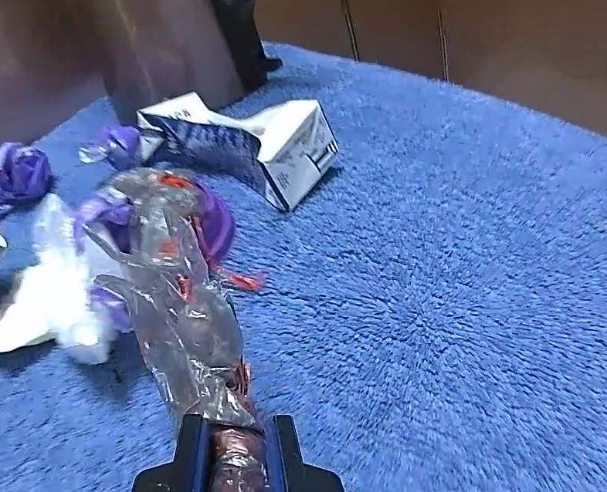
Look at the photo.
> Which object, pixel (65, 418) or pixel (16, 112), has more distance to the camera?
Pixel (16, 112)
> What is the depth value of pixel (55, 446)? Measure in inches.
7.0 inches
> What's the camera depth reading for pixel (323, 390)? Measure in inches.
7.0 inches
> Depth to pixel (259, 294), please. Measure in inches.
8.8 inches
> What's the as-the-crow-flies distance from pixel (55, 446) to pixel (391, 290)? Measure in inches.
6.6 inches
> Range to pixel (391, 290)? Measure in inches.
8.3 inches
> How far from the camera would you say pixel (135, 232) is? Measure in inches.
8.0 inches
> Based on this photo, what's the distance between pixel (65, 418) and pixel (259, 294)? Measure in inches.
4.3 inches
